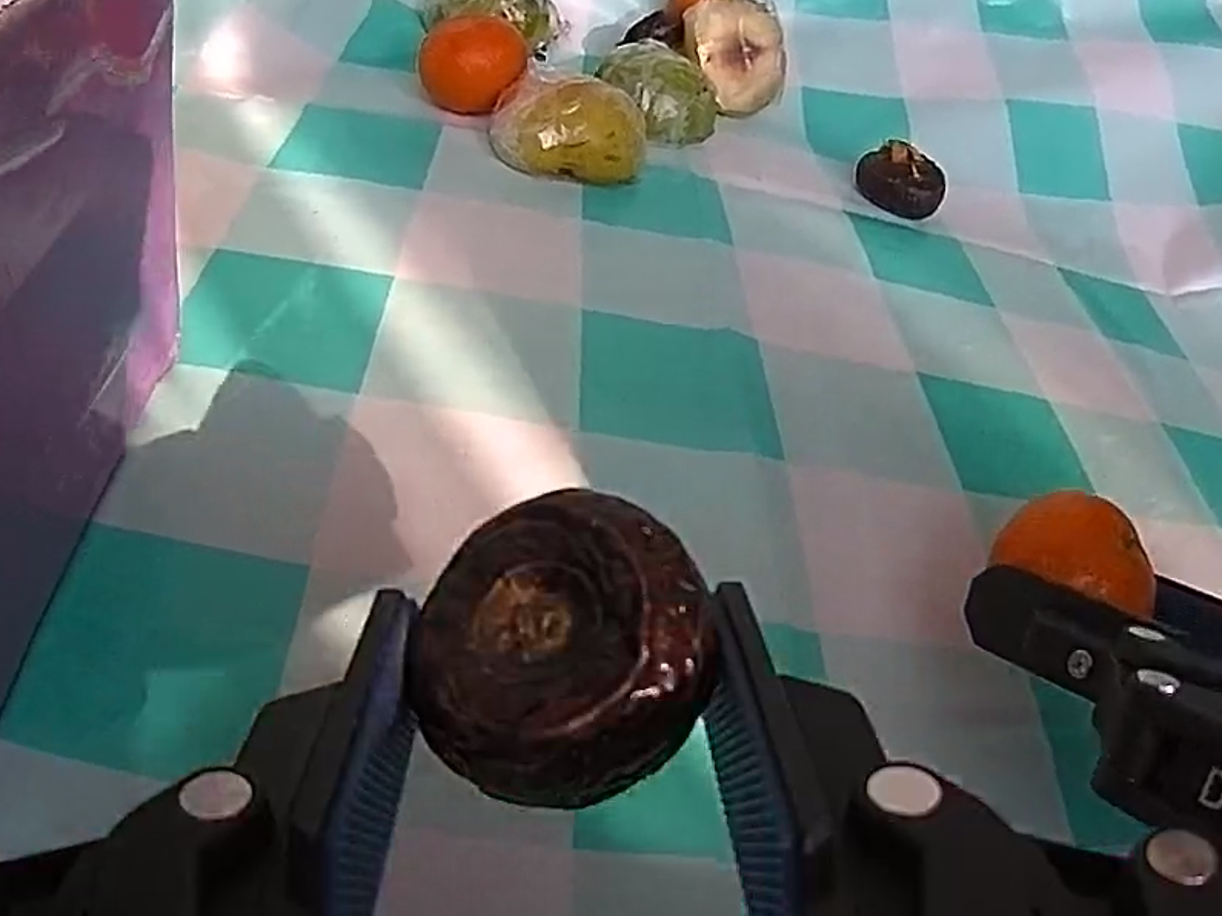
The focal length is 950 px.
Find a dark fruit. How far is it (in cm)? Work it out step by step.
Location: (564, 638)
Opposite edges: (472, 783), (659, 522)
Span in pixels = √((659 - 472)² + (783 - 522)²) = 321 px
True span ≈ 4.0 cm
Depth = focal length × true span / span in pixels = 950 × 4.0 / 321 = 11.8 cm
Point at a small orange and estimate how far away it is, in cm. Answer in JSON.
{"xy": [471, 56], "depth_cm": 36.6}
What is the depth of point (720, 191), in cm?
37.9
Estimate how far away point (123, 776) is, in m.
0.15
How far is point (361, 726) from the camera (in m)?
0.09
